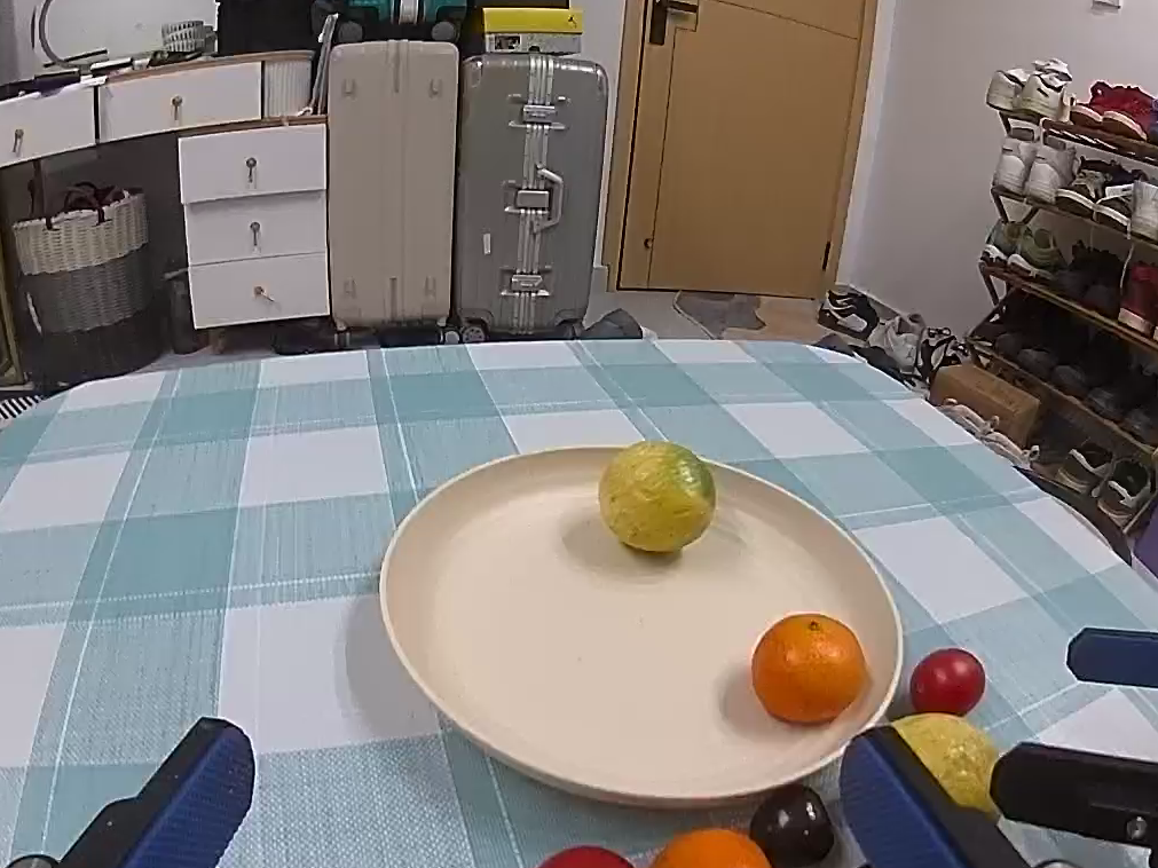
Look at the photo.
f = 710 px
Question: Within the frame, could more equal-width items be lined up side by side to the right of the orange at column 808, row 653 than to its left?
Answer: no

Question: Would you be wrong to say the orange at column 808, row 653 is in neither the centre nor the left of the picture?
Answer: no

